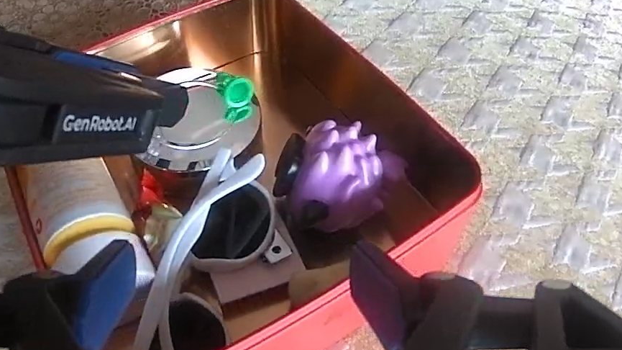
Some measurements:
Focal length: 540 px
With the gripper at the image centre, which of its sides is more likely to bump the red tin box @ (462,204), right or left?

Right.

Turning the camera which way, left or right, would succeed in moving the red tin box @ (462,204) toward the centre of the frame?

Right.

